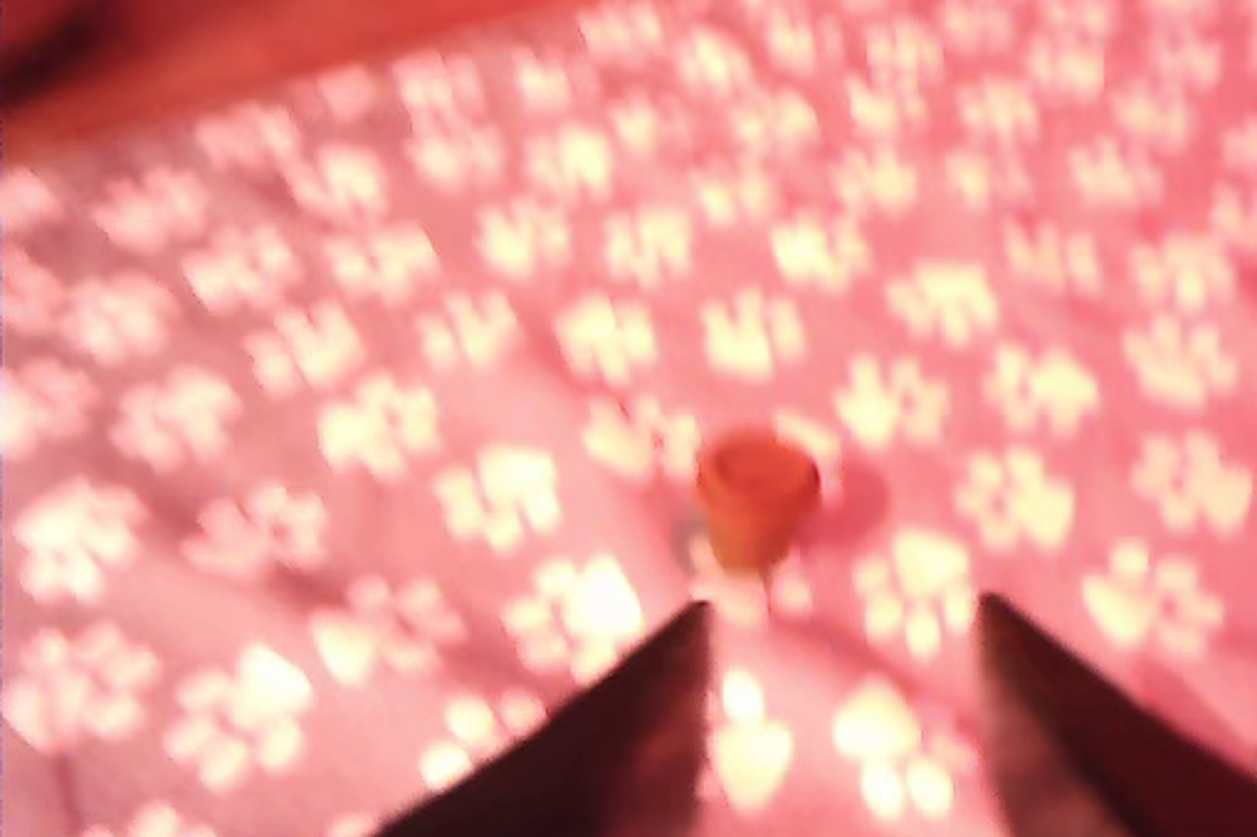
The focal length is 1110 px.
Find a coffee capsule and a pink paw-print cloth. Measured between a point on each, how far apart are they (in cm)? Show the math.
Coffee capsule: at (754, 492), depth ≈ 25.9 cm
Pink paw-print cloth: at (1186, 277), depth ≈ 35.4 cm
Difference across the image ≈ 14.6 cm
Depth difference = 35.4 − 25.9 = 9.5 cm
Distance = √(difference across the image² + depth difference²) = √(14.6² + 9.5²) = 17.4 cm
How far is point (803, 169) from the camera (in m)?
0.392
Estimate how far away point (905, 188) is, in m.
0.385
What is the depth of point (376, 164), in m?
0.392
